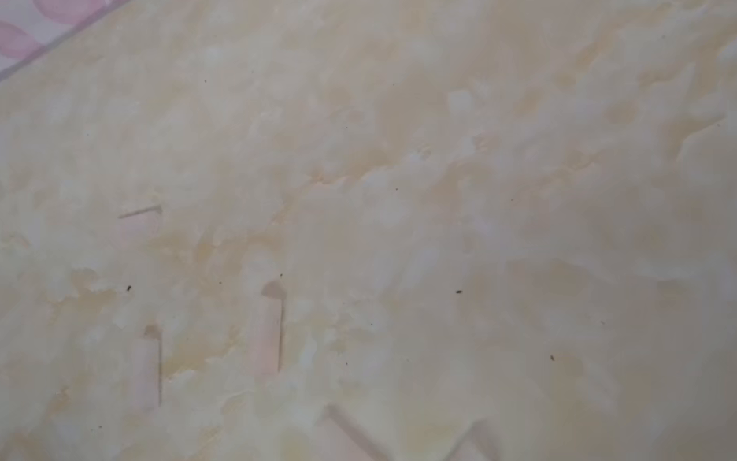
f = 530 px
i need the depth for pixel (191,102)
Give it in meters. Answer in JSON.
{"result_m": 0.360}

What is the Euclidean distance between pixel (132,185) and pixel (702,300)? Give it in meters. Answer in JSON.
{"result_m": 0.330}

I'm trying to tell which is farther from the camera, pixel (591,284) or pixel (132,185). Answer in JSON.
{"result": "pixel (132,185)"}

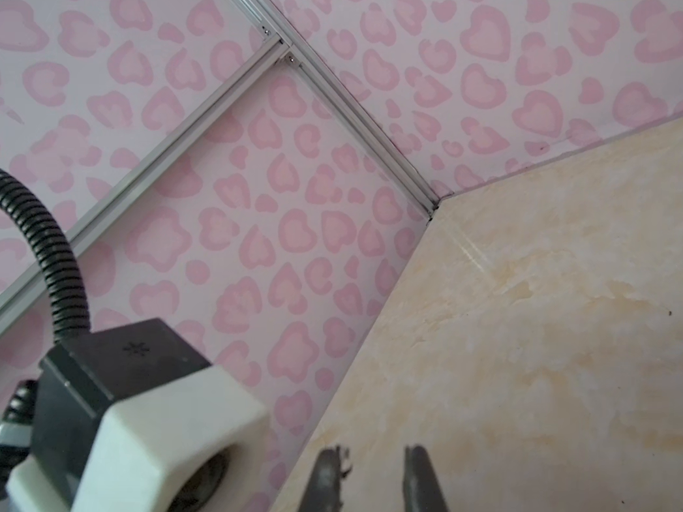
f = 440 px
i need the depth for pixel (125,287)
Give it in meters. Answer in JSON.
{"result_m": 0.627}

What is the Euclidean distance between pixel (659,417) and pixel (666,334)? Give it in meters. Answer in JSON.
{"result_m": 0.065}

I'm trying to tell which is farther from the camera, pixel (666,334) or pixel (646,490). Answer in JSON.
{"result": "pixel (666,334)"}

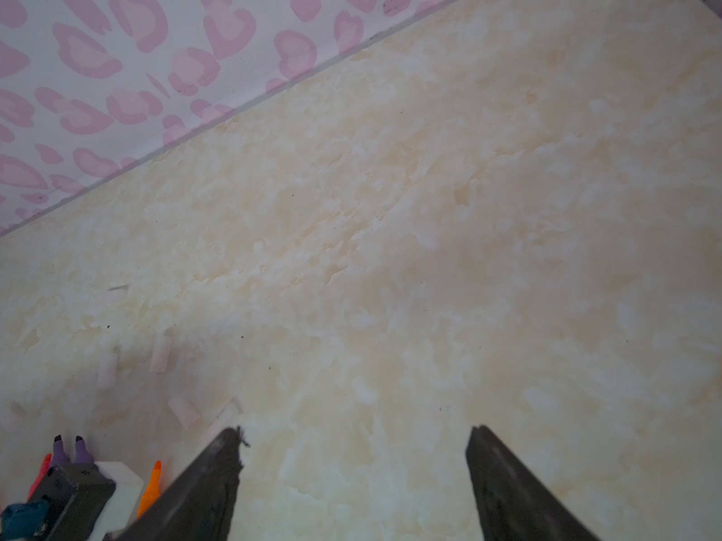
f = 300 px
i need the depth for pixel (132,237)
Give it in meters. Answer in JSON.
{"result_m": 0.418}

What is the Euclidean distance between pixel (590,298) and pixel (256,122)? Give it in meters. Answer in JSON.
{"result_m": 0.422}

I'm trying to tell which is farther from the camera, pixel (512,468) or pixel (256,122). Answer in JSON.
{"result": "pixel (256,122)"}

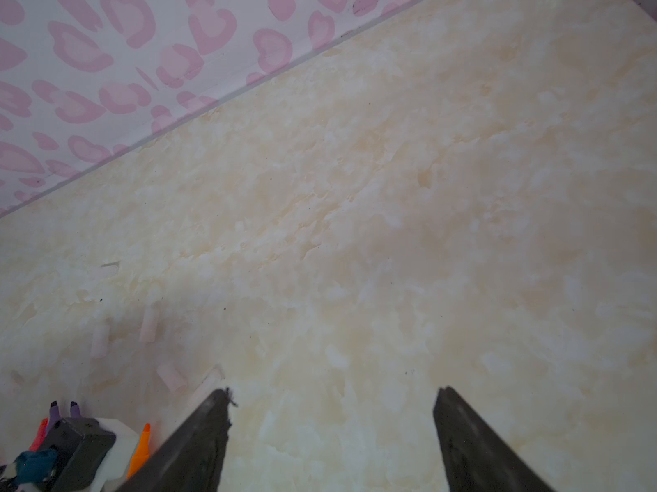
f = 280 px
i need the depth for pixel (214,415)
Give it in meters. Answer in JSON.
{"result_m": 0.083}

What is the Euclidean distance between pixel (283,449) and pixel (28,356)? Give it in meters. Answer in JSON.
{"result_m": 0.414}

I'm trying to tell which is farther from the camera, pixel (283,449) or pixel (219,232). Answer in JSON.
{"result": "pixel (219,232)"}

